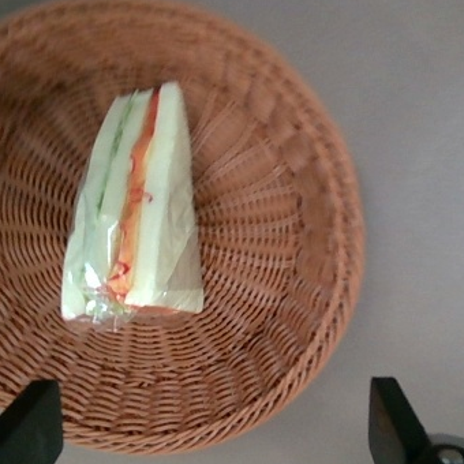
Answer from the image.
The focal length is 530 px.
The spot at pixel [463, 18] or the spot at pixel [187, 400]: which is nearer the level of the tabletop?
The spot at pixel [463, 18]
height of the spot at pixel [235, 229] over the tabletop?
0.017 meters
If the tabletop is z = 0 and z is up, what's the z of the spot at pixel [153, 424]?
0.041 meters
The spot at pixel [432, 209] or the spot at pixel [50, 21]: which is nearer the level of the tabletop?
The spot at pixel [432, 209]
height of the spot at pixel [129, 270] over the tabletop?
0.126 meters
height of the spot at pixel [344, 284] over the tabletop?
0.055 meters
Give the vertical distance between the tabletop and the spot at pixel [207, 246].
0.018 meters
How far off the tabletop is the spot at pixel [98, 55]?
0.028 meters
